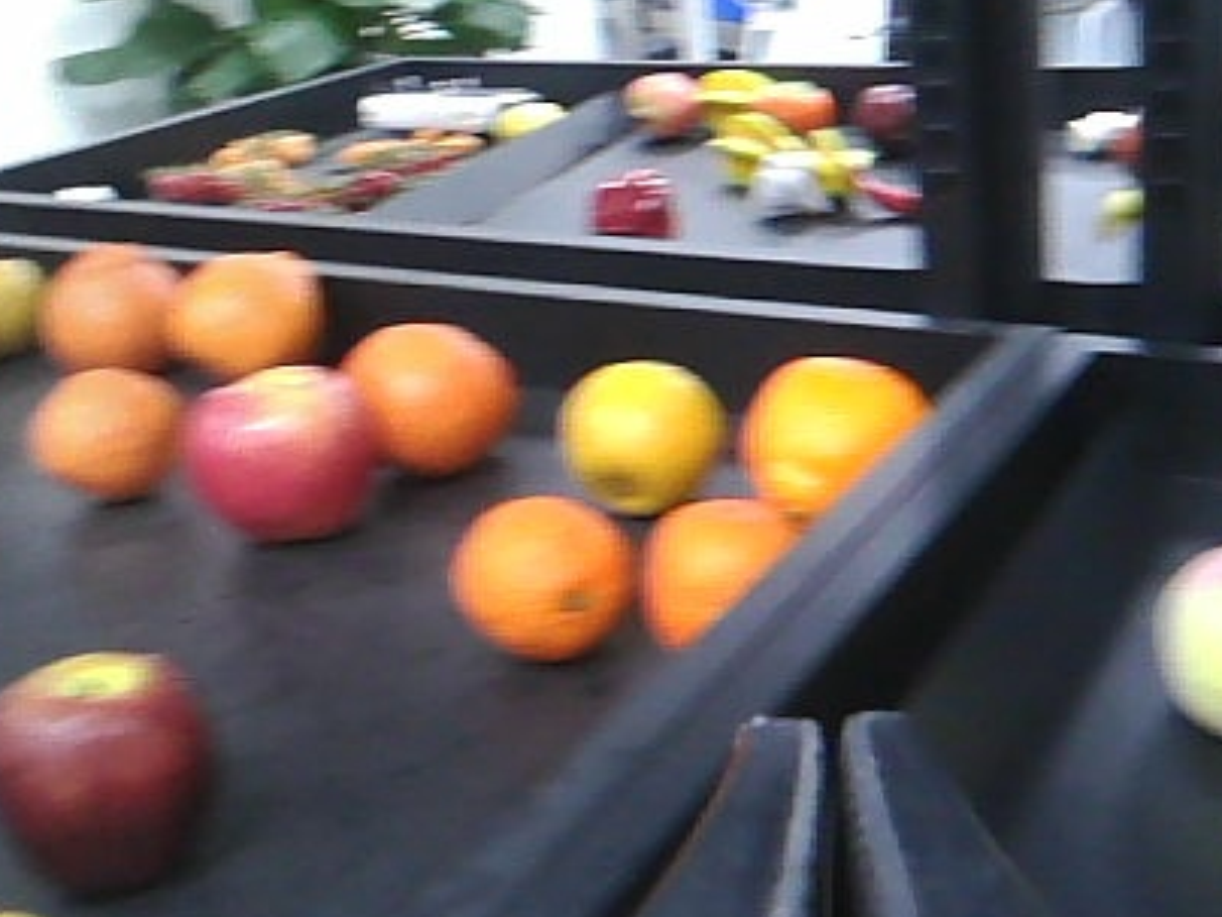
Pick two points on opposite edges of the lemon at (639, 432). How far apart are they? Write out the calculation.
True size ~ 8.5 cm
Edges: (585, 487), (696, 376)
Size in the image = sqrt((696 - 585)**2 + (487 - 376)**2) = 157 px
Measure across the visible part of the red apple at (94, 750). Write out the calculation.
True size ~ 8.6 cm
Edges: (86, 654), (108, 892)
Size in the image = sqrt((108 - 86)**2 + (892 - 654)**2) = 239 px
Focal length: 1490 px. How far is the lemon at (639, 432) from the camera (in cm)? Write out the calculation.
Distance = focal length * true size / size in the image = 1490 * 8.5 / 157 = 80.7 cm
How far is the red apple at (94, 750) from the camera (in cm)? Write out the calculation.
Distance = focal length * true size / size in the image = 1490 * 8.6 / 239 = 53.6 cm
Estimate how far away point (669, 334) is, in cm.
96.3
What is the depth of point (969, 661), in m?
0.64
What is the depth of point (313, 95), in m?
1.83
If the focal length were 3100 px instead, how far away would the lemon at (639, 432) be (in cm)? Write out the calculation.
Distance = focal length * true size / size in the image = 3100 * 8.5 / 157 = 167.8 cm
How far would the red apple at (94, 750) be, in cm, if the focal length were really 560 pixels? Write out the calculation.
Distance = focal length * true size / size in the image = 560 * 8.6 / 239 = 20.2 cm
